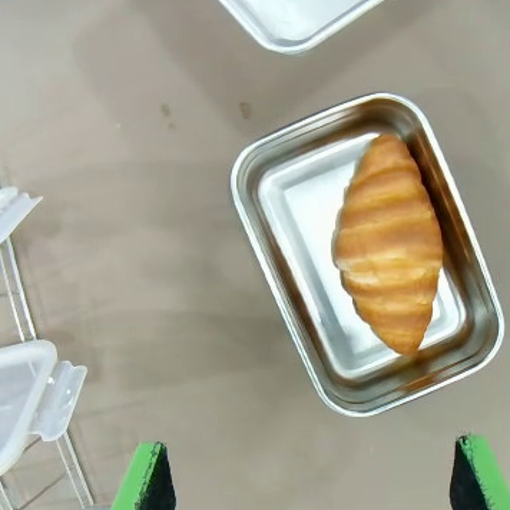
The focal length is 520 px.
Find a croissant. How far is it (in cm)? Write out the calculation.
Pixel: (388, 251)
Endpoints: (388, 135), (388, 345)
Size in pixels = 345 - 135 = 210 px
Actual size ≈ 14.1 cm
Depth = focal length * actual size / size in pixels = 520 * 14.1 / 210 = 34.9 cm
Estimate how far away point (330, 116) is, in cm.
31.1
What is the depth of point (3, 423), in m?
0.267
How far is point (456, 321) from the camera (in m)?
0.362
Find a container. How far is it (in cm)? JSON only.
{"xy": [290, 179], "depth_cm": 35.5}
